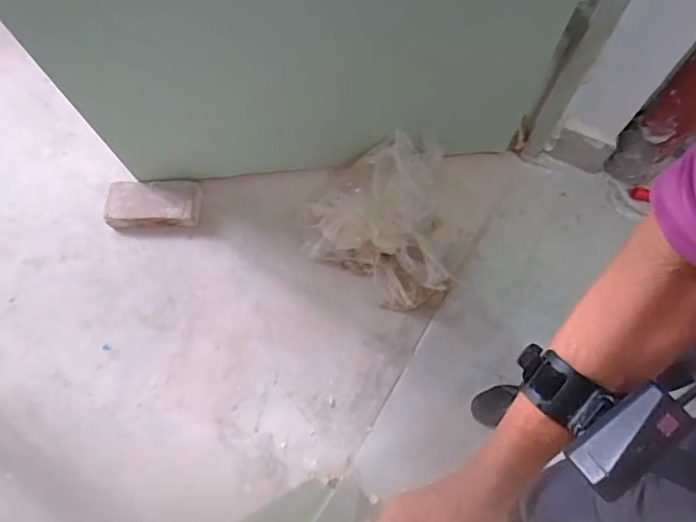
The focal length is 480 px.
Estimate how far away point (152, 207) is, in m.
1.232
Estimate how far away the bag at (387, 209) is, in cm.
113.1
